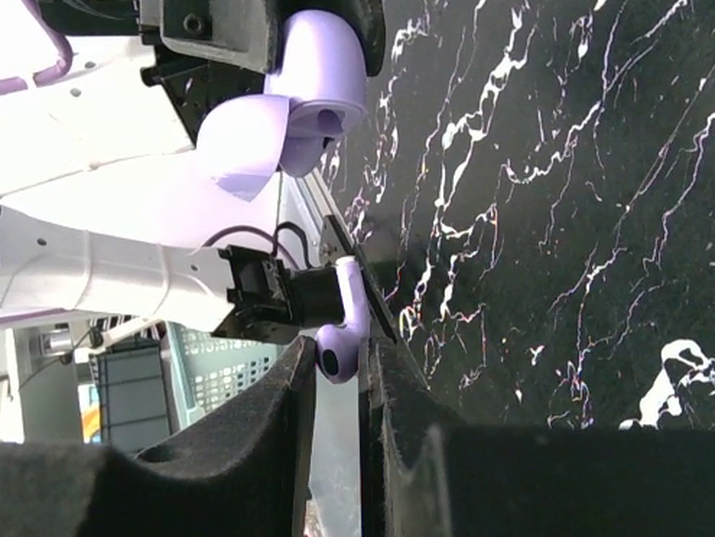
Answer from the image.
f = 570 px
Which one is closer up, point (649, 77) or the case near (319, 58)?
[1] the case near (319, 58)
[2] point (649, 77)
[1]
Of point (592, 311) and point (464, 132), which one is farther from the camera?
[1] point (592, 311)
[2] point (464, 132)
[2]
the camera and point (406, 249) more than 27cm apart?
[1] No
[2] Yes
[2]
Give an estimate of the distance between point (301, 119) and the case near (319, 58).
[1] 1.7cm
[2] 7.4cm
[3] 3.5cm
[1]
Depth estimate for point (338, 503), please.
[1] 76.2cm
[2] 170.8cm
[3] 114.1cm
[1]
